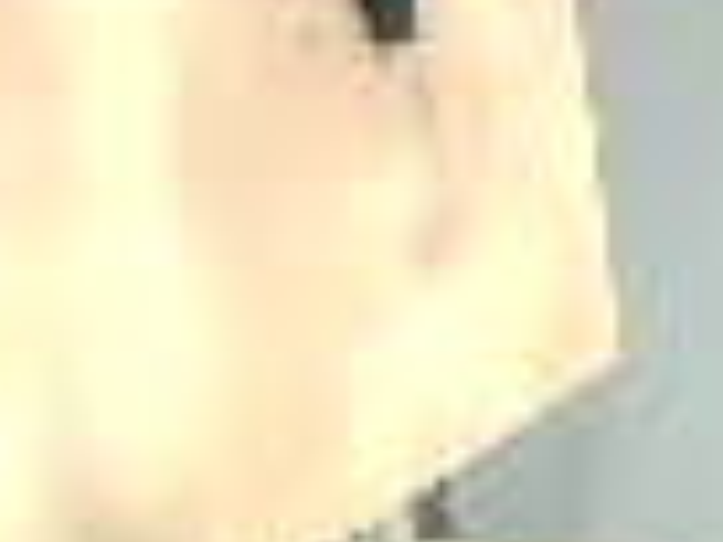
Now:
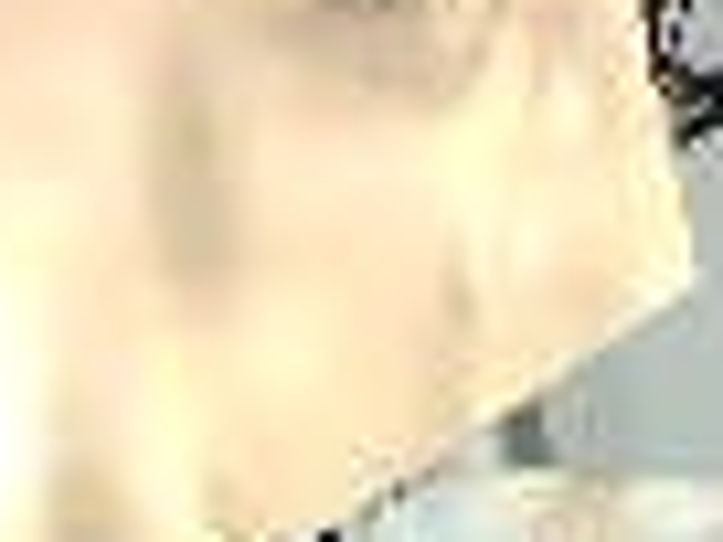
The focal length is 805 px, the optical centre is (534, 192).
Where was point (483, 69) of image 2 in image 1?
[435, 134]
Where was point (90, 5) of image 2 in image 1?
[57, 47]
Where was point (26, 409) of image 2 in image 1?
out of view
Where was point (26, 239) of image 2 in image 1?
out of view
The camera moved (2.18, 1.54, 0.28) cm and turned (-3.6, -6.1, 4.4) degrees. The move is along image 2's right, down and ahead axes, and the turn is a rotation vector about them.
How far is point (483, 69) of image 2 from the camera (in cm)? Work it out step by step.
Same point in image 1: (435, 134)
Lens distortion: small
Corrected for the turn = (435, 134) rotated by (3.6, 6.1, -4.4) degrees = (515, 88)
Shift in x = 515 - 483 = 32 px
Pixels from centre = 515 - 534 = -19 px
Depth = (focal length × move right - pixels from centre × move ahead) / shift = (805 × 2.18 - (-19) × 0.28) / 32 = (1754.9 - (-5.32)) / 32 = 1760.22 / 32 = 55.0 cm
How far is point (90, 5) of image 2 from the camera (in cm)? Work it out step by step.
Same point in image 1: (57, 47)
Lens distortion: too large to triangulate
Estimated depth ≈ 32.8 cm
